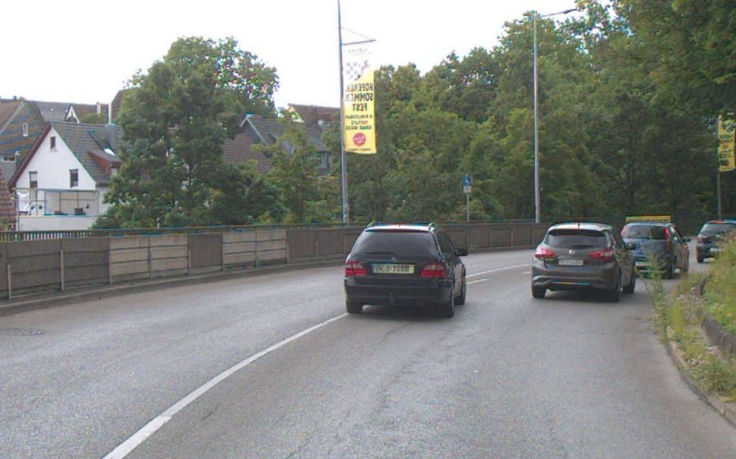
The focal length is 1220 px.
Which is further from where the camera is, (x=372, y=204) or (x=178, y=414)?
(x=372, y=204)

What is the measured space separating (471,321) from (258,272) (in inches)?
471

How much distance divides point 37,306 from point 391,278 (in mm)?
5691

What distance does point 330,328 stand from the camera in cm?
1773

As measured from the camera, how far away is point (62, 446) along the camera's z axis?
27.5ft

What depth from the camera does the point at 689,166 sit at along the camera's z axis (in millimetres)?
78558

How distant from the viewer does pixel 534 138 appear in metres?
68.7

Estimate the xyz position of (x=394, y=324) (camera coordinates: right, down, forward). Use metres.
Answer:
(0.40, 1.39, 18.61)

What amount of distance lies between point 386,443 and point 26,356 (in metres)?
6.11

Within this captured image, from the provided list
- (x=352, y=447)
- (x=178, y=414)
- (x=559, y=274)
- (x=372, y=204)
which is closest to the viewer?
(x=352, y=447)

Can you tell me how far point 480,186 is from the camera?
6931cm

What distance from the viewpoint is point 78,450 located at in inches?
330

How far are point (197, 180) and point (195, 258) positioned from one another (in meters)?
16.7

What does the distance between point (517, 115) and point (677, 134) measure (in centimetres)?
1468

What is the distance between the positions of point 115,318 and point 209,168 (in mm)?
26140

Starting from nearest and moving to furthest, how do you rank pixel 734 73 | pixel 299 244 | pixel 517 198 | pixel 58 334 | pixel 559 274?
pixel 58 334, pixel 559 274, pixel 734 73, pixel 299 244, pixel 517 198

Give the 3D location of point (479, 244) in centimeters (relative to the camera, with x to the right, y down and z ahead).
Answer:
(440, 60, 4842)

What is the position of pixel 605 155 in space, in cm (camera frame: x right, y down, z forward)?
(1520, -452, 7842)

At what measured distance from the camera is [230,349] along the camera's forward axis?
48.7 feet

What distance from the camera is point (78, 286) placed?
73.0ft

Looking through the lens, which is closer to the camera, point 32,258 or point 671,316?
point 671,316

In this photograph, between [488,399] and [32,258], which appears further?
[32,258]

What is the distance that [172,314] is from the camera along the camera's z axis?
782 inches
